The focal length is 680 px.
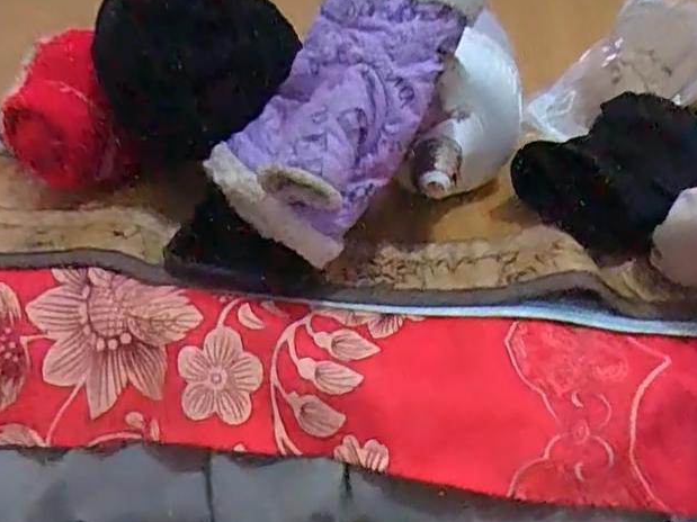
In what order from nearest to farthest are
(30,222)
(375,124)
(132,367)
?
(375,124), (132,367), (30,222)

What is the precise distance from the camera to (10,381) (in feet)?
1.092

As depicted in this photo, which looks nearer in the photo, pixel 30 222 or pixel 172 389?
pixel 172 389

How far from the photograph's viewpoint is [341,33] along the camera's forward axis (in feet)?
1.051

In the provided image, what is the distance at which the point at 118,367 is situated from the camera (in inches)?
12.95

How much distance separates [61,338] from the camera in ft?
1.102

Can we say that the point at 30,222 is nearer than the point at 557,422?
No

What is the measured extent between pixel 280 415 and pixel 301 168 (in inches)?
4.46

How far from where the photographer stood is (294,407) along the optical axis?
1.026 ft

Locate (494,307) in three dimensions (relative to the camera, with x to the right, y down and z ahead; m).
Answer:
(0.074, 0.024, 0.340)

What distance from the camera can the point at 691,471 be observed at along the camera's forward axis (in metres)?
0.289

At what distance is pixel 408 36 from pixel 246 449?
199 mm

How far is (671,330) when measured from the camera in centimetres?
32.8

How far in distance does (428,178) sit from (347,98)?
0.073m

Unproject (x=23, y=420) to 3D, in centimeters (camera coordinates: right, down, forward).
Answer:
(-15.4, 7.6, 33.1)

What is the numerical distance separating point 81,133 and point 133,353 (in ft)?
0.436

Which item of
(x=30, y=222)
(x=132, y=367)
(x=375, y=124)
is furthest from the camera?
(x=30, y=222)

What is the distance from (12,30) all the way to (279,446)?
40.1 cm

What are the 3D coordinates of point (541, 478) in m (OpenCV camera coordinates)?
(0.085, 0.097, 0.297)

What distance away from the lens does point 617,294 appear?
0.336 metres

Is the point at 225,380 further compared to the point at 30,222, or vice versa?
the point at 30,222

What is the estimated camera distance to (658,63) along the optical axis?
0.470 m

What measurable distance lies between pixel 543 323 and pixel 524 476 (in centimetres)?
7.6
